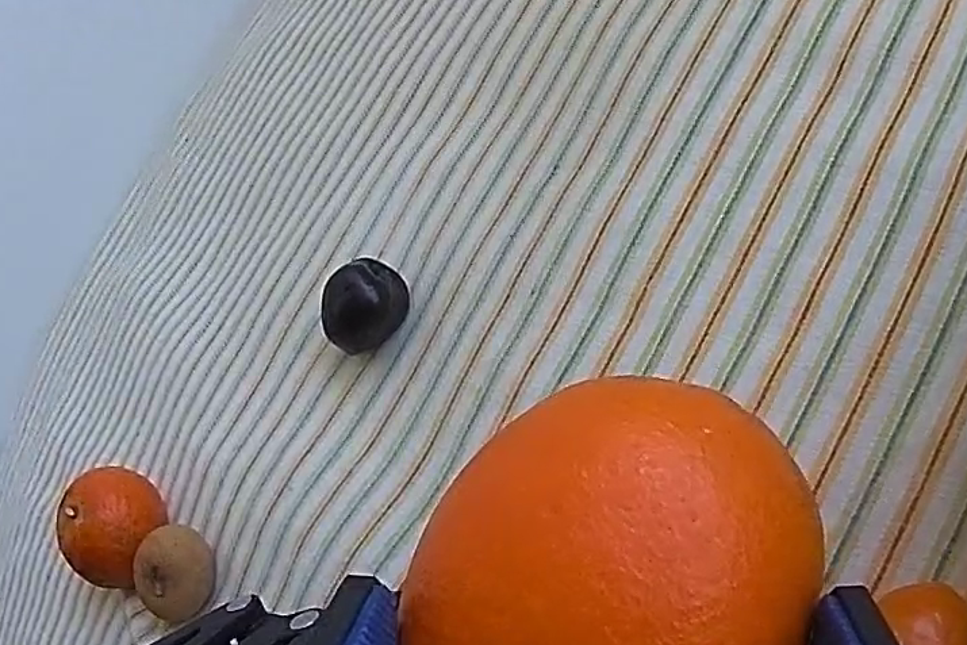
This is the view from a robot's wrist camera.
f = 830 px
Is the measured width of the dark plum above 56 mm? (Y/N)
N.
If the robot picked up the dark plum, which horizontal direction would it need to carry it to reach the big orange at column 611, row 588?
Right.
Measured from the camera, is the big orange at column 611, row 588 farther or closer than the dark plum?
Closer.
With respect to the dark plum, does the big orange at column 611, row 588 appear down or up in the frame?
Down.
